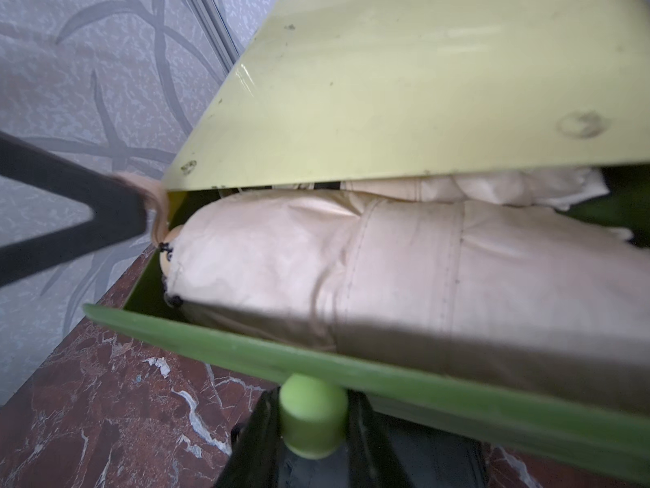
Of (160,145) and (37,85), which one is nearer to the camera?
(37,85)

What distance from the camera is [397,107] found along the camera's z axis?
0.102 meters

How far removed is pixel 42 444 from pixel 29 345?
8.10 inches

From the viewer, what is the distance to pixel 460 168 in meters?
0.080

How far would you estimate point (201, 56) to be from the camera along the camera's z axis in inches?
21.49

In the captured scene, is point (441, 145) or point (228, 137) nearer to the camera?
point (441, 145)

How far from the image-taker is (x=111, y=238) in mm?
78

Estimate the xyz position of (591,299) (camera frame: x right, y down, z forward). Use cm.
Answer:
(6.1, 1.2, 6.6)

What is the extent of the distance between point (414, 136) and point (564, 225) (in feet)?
0.157

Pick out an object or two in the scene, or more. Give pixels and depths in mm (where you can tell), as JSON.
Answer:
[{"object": "thin pink strap", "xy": [150, 198]}, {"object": "round light-green knob", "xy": [312, 406], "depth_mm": 77}, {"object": "cream folded umbrella", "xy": [394, 275], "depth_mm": 83}]

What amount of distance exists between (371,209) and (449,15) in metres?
0.093

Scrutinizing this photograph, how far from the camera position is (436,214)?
8.9 cm

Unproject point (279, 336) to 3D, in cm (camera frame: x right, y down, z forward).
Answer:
(-1.6, 2.9, 9.1)

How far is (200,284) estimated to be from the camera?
0.099 m

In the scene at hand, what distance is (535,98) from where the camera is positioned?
8.5cm

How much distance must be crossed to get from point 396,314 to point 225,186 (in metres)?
0.081

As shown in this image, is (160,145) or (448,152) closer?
(448,152)

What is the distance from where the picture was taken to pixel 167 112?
0.526 metres
